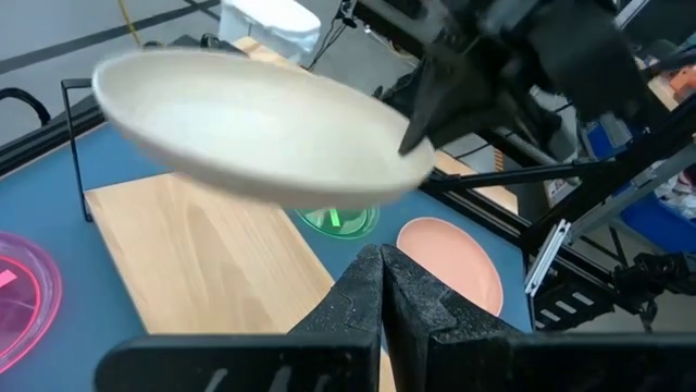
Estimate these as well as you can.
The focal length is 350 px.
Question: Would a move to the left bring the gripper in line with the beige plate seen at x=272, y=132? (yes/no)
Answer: yes

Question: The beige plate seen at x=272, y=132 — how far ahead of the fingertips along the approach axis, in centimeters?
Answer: approx. 12.5 centimeters

